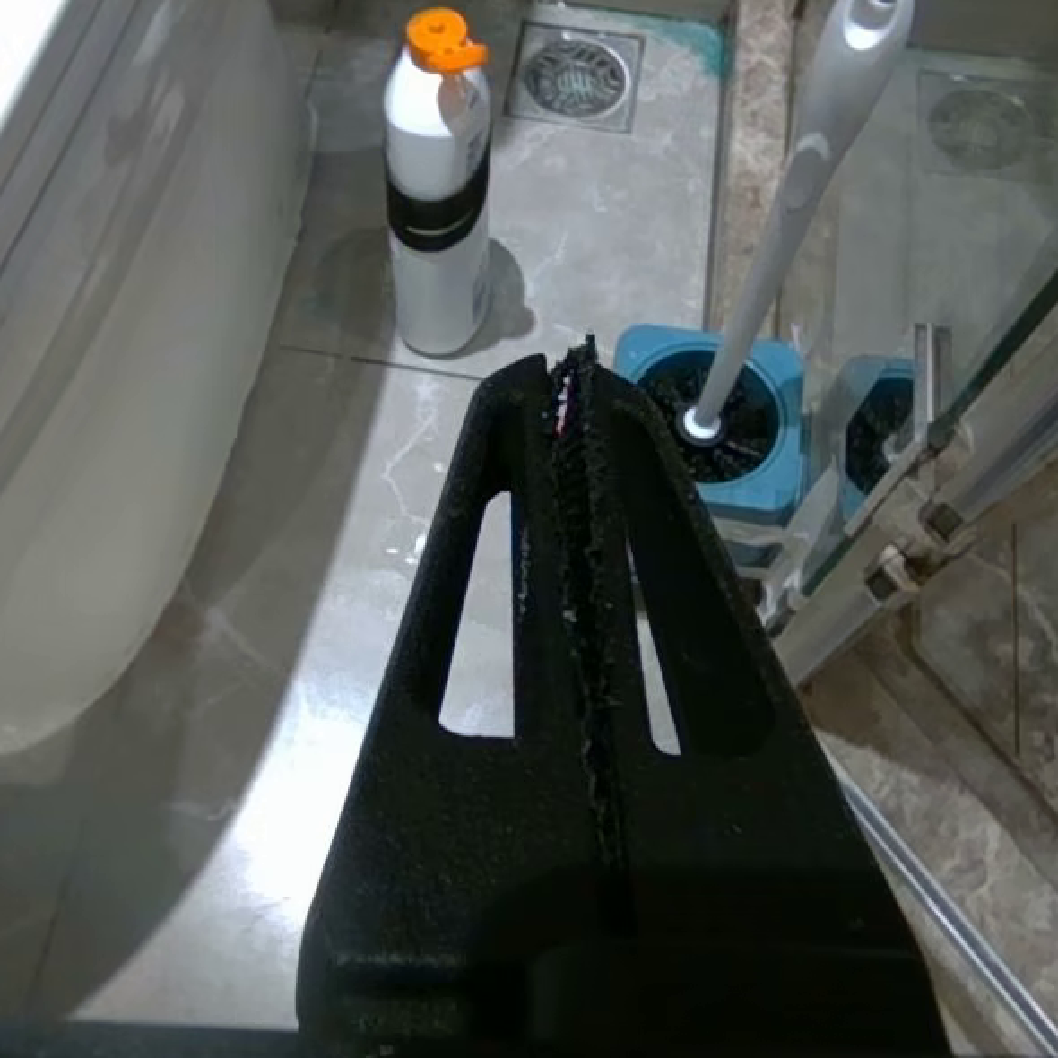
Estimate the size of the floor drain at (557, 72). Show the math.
Real span ≈ 9.0 cm
Endpoints: (518, 66), (632, 85)
Span in the image = √((632 − 518)² + (85 − 66)²) = 116 px
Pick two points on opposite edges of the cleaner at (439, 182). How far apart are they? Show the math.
Real span ≈ 5.5 cm
Endpoints: (388, 182), (486, 182)
Span in the image = 486 − 388 = 98 px
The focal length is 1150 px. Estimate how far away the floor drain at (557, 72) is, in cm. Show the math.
Depth = focal length × real span ÷ span in the image = 1150 × 9.0 ÷ 116 = 89.2 cm
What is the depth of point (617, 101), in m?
0.891
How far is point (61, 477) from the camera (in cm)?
58.2
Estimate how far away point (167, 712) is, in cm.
70.1
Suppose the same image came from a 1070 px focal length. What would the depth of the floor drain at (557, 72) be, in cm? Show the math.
Depth = focal length × real span ÷ span in the image = 1070 × 9.0 ÷ 116 = 83.0 cm
